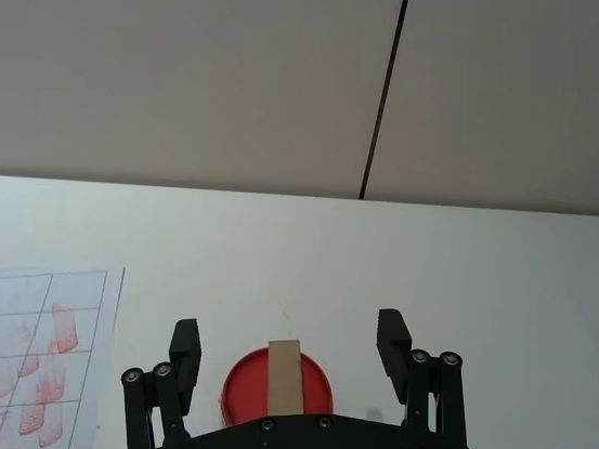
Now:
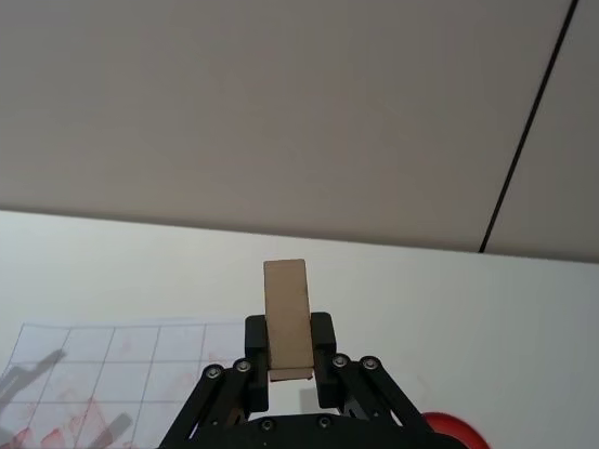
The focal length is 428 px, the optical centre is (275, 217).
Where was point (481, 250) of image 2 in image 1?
[361, 196]
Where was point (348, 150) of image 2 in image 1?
[214, 84]
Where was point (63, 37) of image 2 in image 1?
out of view
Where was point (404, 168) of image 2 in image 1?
[274, 105]
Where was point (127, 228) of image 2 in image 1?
out of view
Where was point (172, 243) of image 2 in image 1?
[26, 194]
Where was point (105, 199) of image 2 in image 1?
out of view
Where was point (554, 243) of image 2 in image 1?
[425, 189]
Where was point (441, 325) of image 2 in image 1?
[311, 267]
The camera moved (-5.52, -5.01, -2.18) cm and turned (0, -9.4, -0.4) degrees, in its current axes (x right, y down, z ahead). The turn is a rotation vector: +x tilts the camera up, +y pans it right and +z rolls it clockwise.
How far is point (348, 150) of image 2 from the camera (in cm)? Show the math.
Same point in image 1: (214, 84)
Lens distortion: small
Without the rotation = (214, 84) rotated by (0, 9.4, 0.4) degrees = (286, 85)
Shift in y = 85 - 150 = -65 px
Pixels from centre = 85 - 217 = -132 px
Depth = (focal length * move down - pixels from centre * move ahead) / shift = (428 * (-5.01) - (-132) * (-2.18)) / (-65) = (-2144.28 - 287.76) / (-65) = -2432.04 / (-65) = 37.4 cm
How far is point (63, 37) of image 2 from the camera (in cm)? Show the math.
Same point in image 1: out of view, so can't triangulate
Depth: about 34.5 cm
